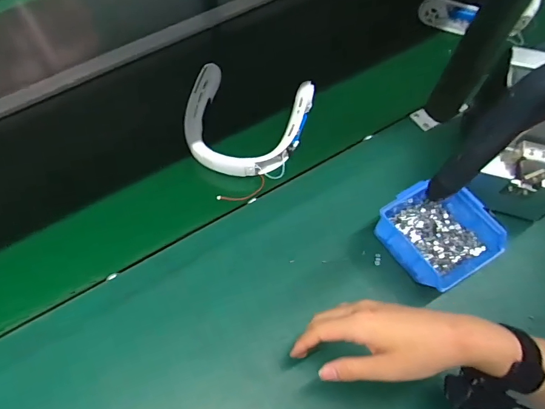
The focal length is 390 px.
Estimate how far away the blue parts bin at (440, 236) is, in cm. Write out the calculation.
Edge pixels: (405, 189), (475, 272)
Real span ≈ 15.2 cm
Apparent span = √((475 − 405)² + (272 − 189)²) = 109 px
Distance = focal length × real span / apparent span = 390 × 15.2 / 109 = 54.4 cm
